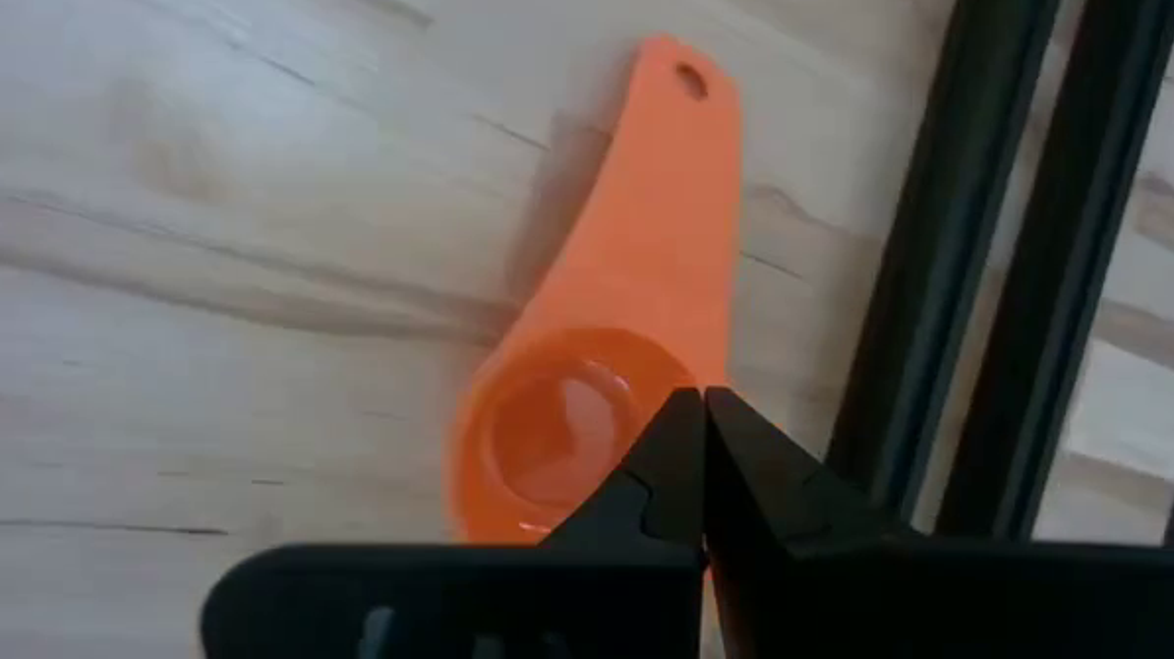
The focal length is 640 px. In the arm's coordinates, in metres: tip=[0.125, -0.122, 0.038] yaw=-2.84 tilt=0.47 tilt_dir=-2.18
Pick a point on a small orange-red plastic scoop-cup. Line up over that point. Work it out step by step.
Small orange-red plastic scoop-cup: pixel (614, 341)
Where the gripper would land: (625, 379)
Offset right in the picture ≈ -0.003 m
Offset up in the picture ≈ 0.009 m
Picture right, in the arm's axes = (cos(yaw), sin(yaw)) = (cos(-2.84), sin(-2.84)) = (-0.955, -0.297)
Picture up, in the arm's axes = (-sin(yaw), cos(yaw)) = (0.297, -0.955)
Move = offset right × picture right + offset up × picture up = -0.003 × (-0.955, -0.297) + 0.009 × (0.297, -0.955) = (0.006, -0.008) m
Target = tip + move = (0.125, -0.122) + (0.006, -0.008) = (0.131, -0.130) m
Length of the move = √(0.006² + (-0.008)²) = 0.010 m
Lined up before moving (within 0.02 m)? 0.010 < 0.02, so yes
